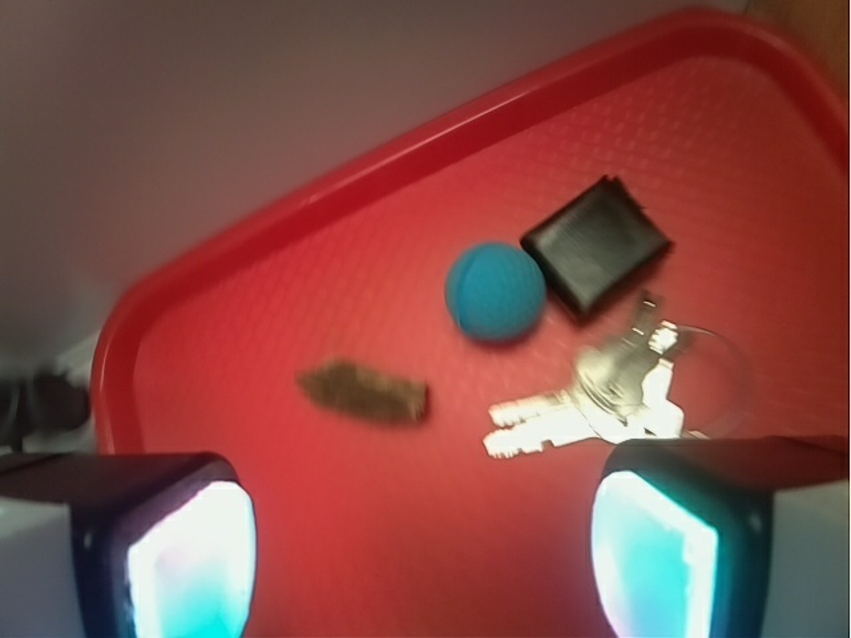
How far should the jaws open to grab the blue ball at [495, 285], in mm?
40
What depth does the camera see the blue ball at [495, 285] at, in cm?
17.1
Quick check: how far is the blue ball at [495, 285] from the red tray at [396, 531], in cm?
11.5
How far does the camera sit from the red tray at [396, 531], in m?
0.191
